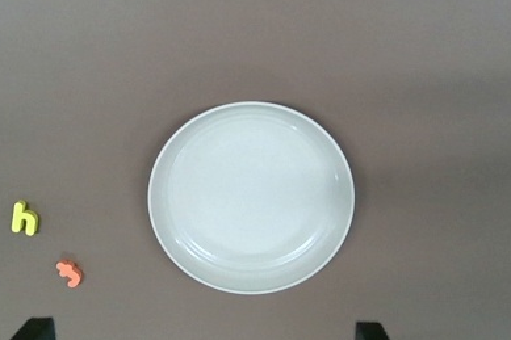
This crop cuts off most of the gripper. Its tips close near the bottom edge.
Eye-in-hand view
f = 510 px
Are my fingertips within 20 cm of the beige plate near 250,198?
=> no
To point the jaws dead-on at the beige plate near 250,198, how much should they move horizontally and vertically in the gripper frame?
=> right 2.1 cm / down 3.1 cm
